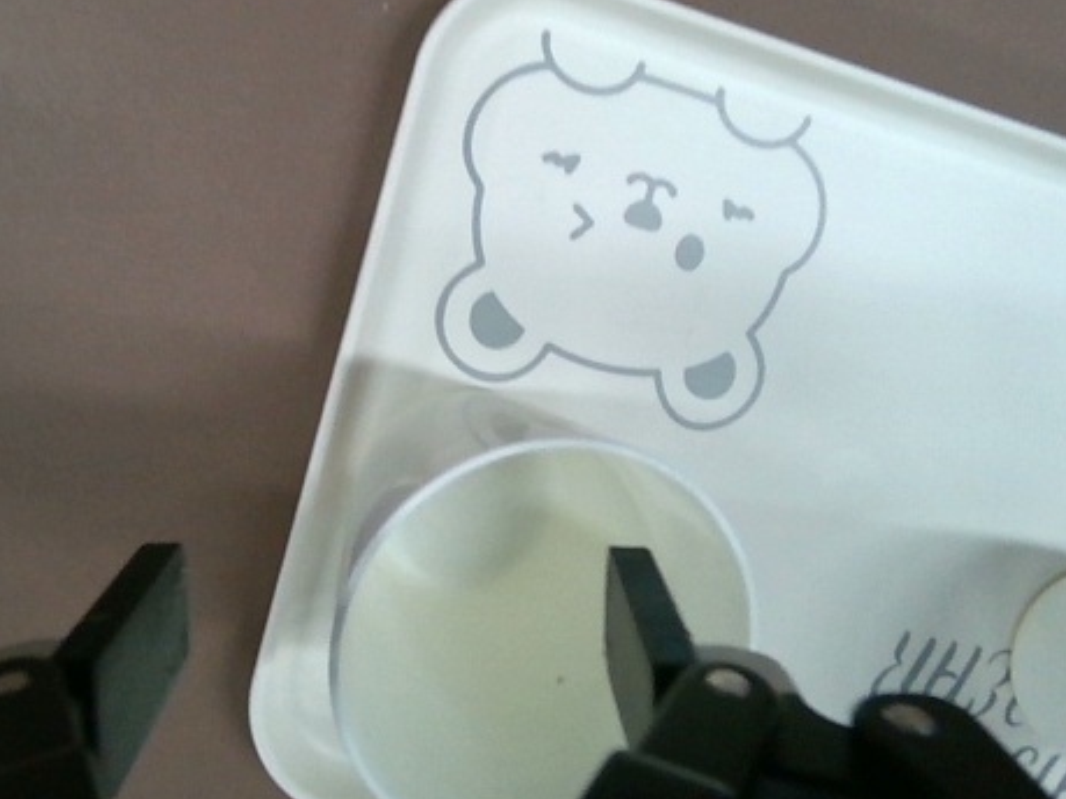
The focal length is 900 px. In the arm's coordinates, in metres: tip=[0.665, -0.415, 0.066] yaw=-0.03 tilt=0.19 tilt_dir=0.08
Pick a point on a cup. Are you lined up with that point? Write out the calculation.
Cup: at (472, 695)
Spot straight below the gripper: (369, 521)
Offset right in the picture ≈ 0.020 m
Offset up in the picture ≈ -0.033 m
Picture right, in the arm's axes = (cos(yaw), sin(yaw)) = (cos(-0.03), sin(-0.03)) = (1.000, -0.030)
Picture up, in the arm's axes = (-sin(yaw), cos(yaw)) = (0.030, 1.000)
Move = offset right × picture right + offset up × picture up = 0.020 × (1.000, -0.030) + (-0.033) × (0.030, 1.000) = (0.019, -0.034) m
New position = tip + move = (0.665, -0.415) + (0.019, -0.034) = (0.684, -0.449) m
Length of the move = √(0.019² + (-0.034)²) = 0.039 m
Lined up (within 0.02 m)? 0.039 ≥ 0.02, so no
